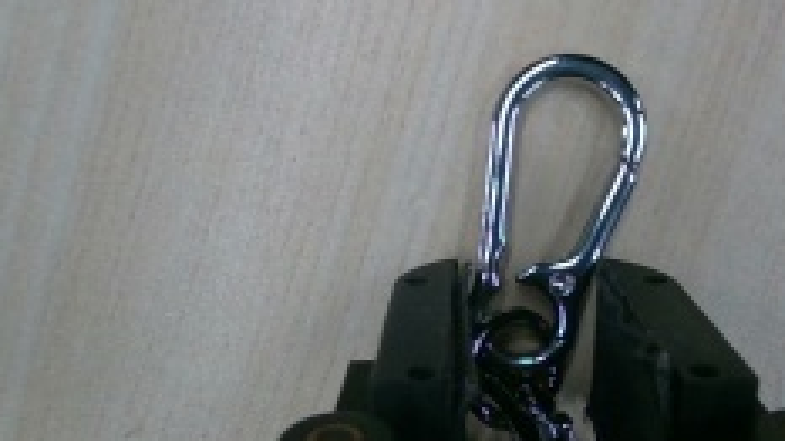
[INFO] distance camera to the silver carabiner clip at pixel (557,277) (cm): 9
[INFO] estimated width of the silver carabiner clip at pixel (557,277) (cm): 2
